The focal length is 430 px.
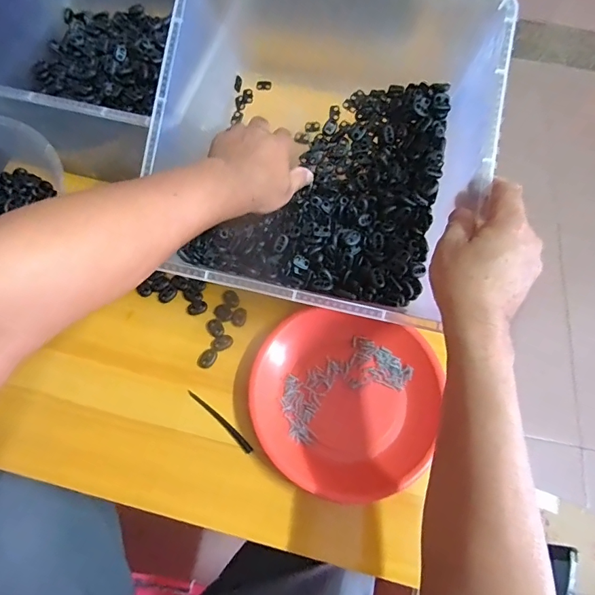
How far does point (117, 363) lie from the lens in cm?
44.9

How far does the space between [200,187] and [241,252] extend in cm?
12.4

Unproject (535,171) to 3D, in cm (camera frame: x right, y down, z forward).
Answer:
(68.0, -36.0, 121.6)

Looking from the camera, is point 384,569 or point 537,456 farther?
point 537,456

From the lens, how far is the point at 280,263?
448 mm

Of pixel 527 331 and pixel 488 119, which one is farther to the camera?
pixel 527 331

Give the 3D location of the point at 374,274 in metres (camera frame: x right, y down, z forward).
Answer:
(0.079, -0.023, 0.436)

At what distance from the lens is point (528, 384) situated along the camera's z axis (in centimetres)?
109.8

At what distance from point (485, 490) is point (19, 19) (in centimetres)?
72.9

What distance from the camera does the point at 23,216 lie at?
0.238 meters

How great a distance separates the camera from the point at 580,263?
105.6 centimetres

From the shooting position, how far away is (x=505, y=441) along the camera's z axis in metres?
0.273

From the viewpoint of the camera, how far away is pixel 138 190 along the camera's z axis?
0.293 m

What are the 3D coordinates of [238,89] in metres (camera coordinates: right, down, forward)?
(-0.072, -0.255, 0.522)

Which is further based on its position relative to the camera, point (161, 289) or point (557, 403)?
point (557, 403)

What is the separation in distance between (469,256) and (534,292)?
98.1 centimetres

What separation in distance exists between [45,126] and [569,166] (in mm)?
1223

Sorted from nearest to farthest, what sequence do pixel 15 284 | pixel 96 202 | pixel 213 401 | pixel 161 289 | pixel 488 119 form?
1. pixel 15 284
2. pixel 96 202
3. pixel 488 119
4. pixel 213 401
5. pixel 161 289

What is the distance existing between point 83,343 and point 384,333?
0.323 metres

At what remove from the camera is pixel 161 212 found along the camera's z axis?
0.976 feet

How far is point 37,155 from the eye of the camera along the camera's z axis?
21.08 inches

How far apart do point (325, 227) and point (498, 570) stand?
13.00 inches

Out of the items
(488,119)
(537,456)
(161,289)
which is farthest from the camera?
(537,456)
